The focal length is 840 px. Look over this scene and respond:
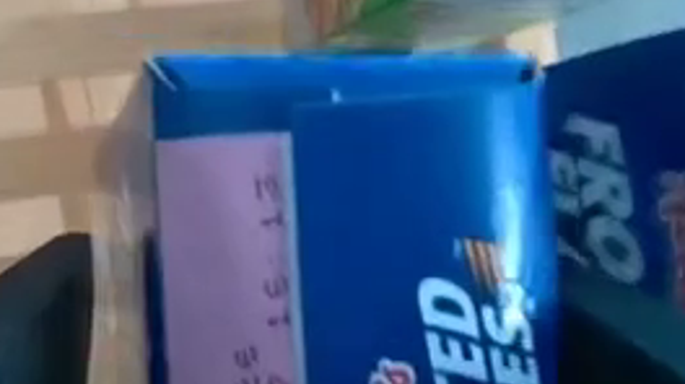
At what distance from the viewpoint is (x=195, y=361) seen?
0.260 ft

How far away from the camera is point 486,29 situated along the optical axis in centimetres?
17.6

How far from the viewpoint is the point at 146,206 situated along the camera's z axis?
8.3cm

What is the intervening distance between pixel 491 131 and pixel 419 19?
90mm

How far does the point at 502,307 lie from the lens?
0.082 meters

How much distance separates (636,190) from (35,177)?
12.9 cm

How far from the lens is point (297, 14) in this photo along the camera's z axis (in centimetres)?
20.0

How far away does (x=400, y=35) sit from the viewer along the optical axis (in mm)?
182

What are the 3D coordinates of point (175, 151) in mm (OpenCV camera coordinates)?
(-16, -4, 79)

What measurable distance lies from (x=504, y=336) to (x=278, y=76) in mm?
32

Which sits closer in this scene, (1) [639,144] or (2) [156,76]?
(2) [156,76]

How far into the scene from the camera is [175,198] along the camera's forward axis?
3.11 inches

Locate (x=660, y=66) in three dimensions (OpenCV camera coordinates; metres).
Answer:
(0.041, -0.017, 0.117)

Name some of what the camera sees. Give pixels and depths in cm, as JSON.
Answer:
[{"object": "end blue box", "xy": [348, 356], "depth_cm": 8.0}]

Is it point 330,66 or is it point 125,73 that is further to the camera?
point 125,73

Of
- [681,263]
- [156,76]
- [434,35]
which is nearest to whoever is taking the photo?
[156,76]

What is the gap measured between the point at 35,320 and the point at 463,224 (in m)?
0.041

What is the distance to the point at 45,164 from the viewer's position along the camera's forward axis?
18.7cm
